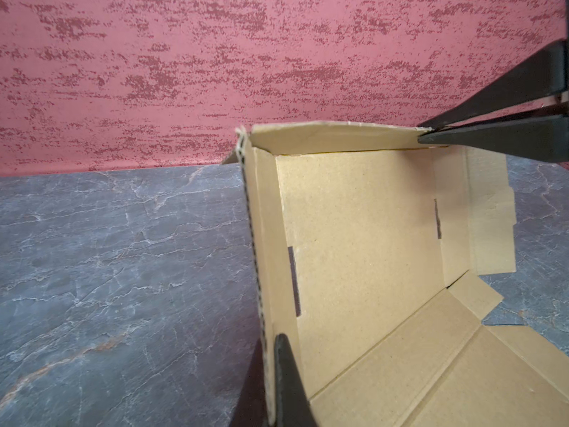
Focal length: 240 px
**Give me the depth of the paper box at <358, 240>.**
Its depth is about 16.2 cm.

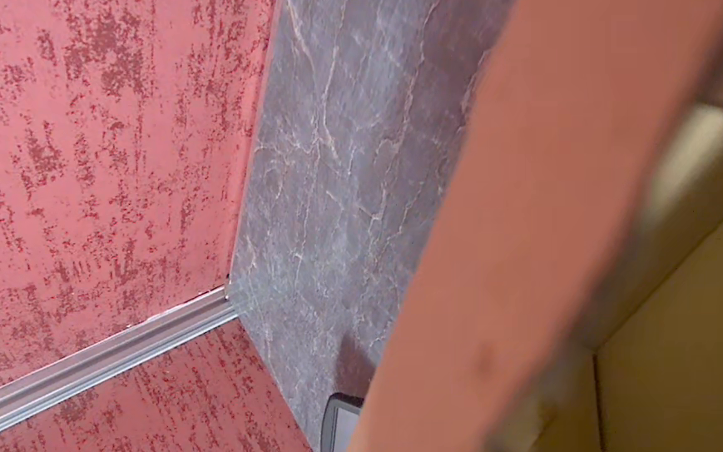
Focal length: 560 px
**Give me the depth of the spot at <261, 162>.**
Its depth is about 51.4 cm.

